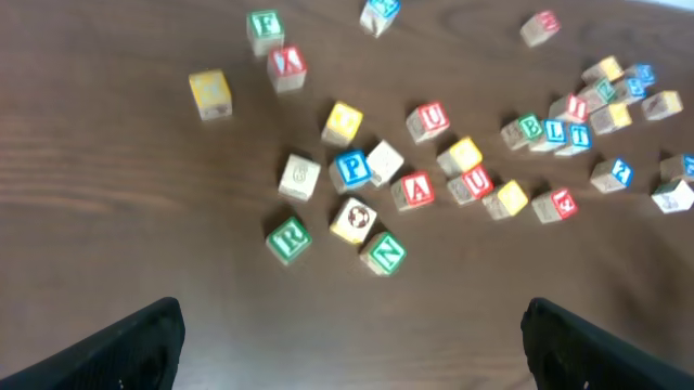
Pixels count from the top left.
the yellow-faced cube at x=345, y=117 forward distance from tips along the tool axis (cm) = 27
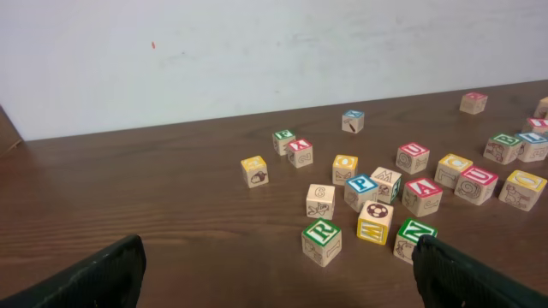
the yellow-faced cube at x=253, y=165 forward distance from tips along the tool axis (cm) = 27
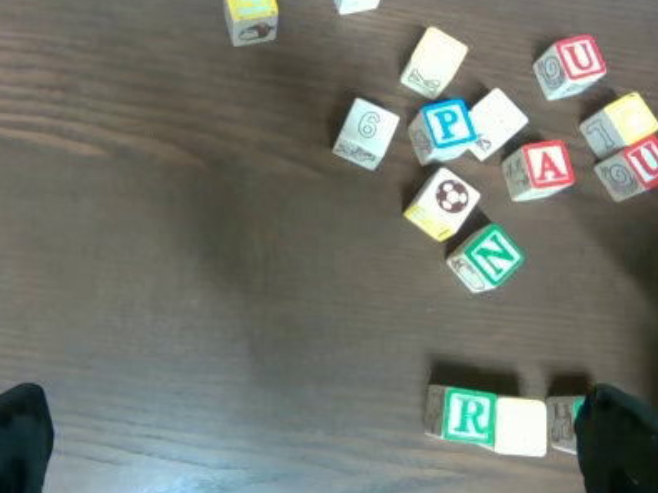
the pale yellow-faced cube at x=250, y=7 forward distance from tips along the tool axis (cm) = 30
